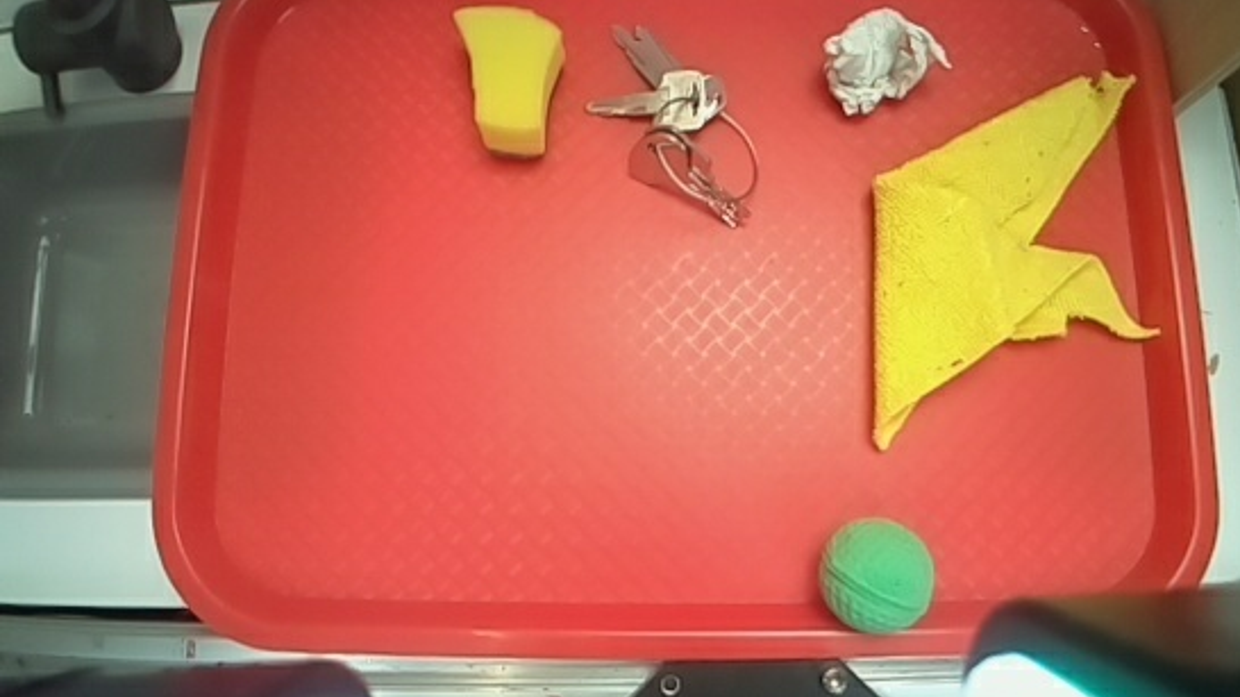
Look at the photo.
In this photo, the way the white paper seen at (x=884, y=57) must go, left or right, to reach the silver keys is left.
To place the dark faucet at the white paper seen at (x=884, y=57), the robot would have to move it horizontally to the right in the image.
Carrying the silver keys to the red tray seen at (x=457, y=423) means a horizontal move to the left in the frame.
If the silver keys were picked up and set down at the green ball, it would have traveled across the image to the right.
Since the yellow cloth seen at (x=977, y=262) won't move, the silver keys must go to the right in the image to meet it.
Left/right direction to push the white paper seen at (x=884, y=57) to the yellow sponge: left.
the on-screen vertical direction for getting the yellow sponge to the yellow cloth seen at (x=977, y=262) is down
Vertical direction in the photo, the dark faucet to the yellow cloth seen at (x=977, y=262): down.
